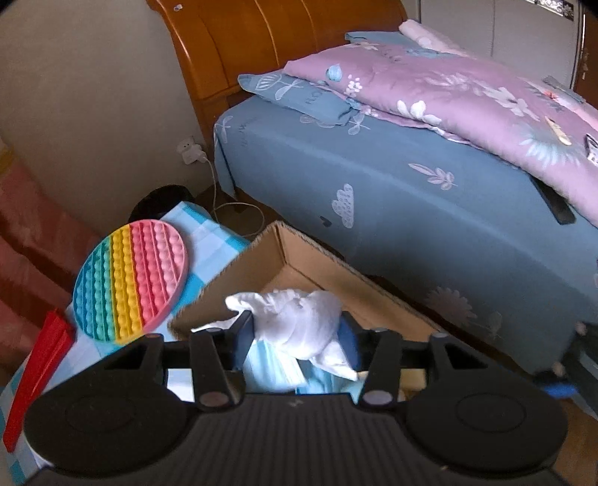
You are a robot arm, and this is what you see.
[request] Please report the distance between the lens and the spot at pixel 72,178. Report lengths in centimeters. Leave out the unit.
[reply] 72.3
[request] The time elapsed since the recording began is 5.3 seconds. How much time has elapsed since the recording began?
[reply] The time elapsed since the recording began is 5.3 seconds.
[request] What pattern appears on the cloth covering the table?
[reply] Blue and white checks
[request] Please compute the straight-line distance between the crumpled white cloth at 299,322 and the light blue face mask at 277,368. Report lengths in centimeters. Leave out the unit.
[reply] 8.8
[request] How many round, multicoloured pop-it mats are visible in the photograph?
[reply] There is one round, multicoloured pop-it mat.
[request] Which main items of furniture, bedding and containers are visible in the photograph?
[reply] Bed, pillow, quilt, cardboard box
